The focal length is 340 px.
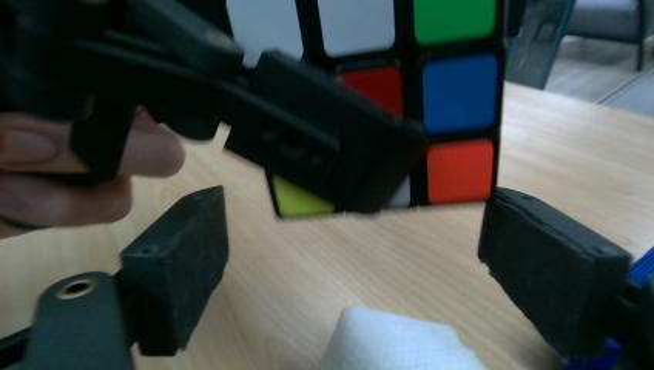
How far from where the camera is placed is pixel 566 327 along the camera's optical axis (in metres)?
0.08

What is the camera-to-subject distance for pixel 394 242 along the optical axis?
23.0 cm

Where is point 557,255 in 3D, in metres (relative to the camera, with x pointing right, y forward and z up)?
(0.057, 0.082, -0.017)

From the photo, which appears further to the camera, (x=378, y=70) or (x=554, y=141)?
(x=554, y=141)

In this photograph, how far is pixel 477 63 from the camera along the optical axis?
0.06m

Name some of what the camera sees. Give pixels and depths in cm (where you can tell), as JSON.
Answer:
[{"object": "white wipe", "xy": [391, 343]}, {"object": "cube", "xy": [454, 99], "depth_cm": 6.4}]

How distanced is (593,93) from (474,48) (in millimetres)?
2721

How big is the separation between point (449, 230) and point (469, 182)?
0.18 meters

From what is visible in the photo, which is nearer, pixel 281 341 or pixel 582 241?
pixel 582 241

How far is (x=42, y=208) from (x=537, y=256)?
13.1 cm

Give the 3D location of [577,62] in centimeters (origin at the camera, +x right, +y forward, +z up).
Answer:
(201.3, 265.9, 97.9)

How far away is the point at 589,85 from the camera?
224.3cm

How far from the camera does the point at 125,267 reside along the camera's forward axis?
0.07m

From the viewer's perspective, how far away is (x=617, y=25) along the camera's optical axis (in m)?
2.40

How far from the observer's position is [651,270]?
17.0cm

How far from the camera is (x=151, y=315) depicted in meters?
0.08

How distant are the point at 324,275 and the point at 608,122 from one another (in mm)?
372

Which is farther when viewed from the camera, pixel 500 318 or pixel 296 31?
pixel 500 318
